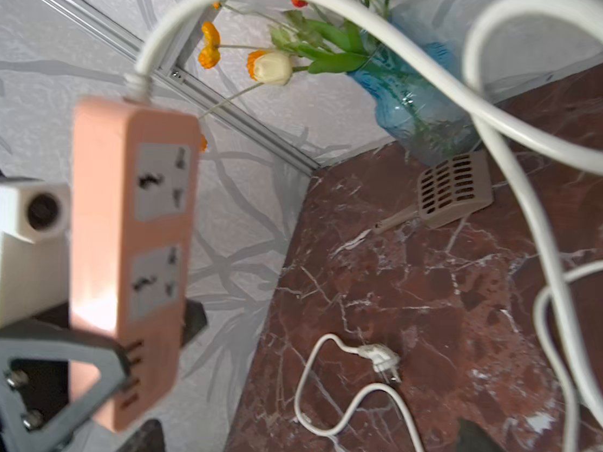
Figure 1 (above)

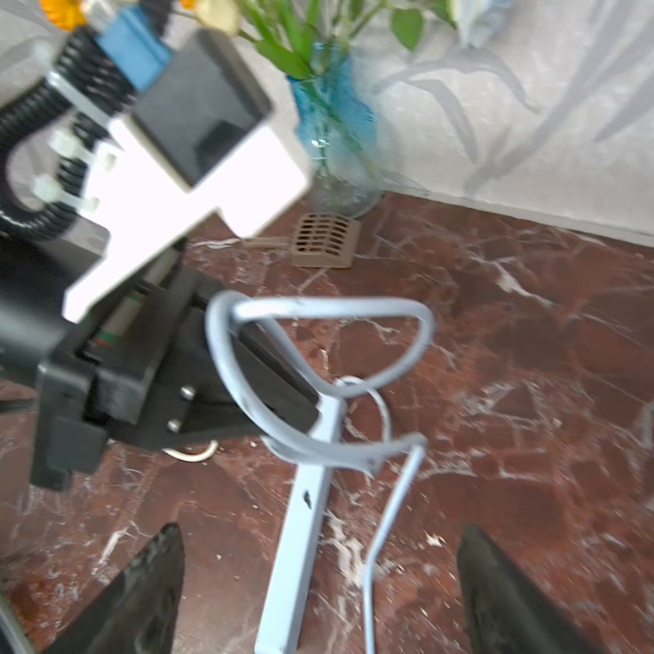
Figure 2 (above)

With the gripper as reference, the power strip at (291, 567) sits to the left.
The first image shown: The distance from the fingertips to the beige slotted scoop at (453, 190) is 0.442 m.
